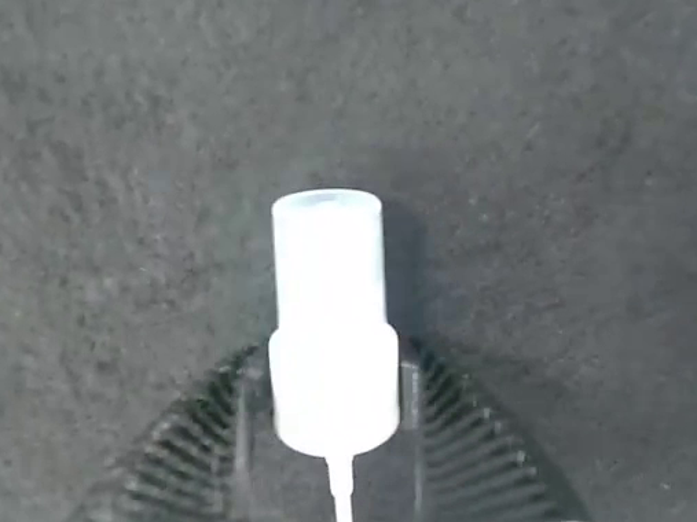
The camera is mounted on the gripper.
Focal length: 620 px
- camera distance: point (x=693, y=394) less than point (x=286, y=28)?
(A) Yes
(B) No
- B
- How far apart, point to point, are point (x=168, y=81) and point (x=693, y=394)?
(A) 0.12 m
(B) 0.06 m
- A
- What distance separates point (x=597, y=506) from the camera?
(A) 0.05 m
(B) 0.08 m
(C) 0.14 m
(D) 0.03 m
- C
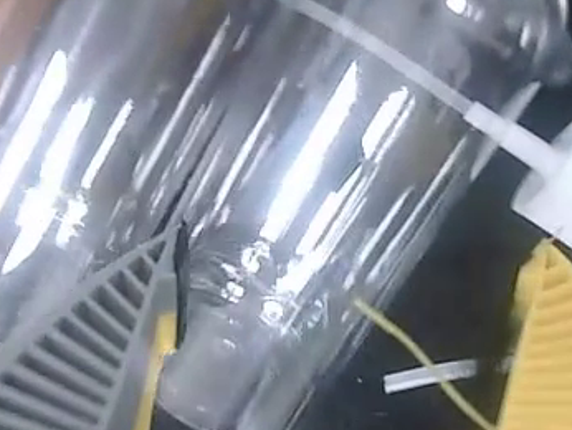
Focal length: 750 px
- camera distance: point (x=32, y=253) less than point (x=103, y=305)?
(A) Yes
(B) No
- B
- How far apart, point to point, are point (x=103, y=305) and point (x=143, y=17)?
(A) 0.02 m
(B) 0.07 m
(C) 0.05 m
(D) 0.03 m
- C
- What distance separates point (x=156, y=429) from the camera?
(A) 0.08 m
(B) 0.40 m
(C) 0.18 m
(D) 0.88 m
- C
